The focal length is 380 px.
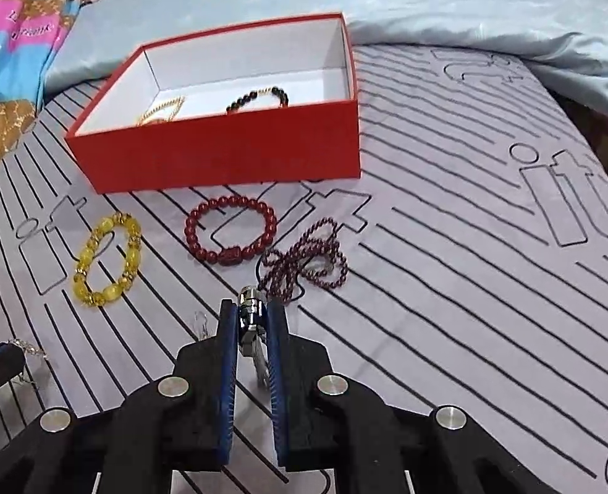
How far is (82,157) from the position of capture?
26.5 centimetres

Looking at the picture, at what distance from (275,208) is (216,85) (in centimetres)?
21.1

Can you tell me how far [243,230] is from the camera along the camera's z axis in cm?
25.7

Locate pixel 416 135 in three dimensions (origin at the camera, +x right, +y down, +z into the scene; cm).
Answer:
(9.4, -8.8, 29.4)

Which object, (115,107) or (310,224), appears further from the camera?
(115,107)

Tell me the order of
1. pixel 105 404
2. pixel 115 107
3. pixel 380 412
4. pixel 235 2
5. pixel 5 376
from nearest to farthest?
pixel 380 412
pixel 5 376
pixel 105 404
pixel 115 107
pixel 235 2

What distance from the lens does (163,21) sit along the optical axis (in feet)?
1.57

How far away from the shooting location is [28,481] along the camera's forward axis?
4.2 cm

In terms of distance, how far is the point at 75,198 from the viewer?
11.88 inches

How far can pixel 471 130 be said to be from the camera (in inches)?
11.44

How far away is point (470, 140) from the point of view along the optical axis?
0.28 meters

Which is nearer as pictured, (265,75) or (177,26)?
(265,75)

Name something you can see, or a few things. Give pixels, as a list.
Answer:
- metal watch (251, 303)
- dark bead bracelet (254, 95)
- gold chain (160, 108)

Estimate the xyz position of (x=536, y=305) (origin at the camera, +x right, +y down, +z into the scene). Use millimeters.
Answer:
(138, 36, 195)

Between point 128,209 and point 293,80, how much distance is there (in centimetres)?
21.5

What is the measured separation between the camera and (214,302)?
22.7 centimetres

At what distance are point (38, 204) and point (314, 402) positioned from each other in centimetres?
35.4

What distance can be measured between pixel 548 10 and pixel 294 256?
1.856 feet
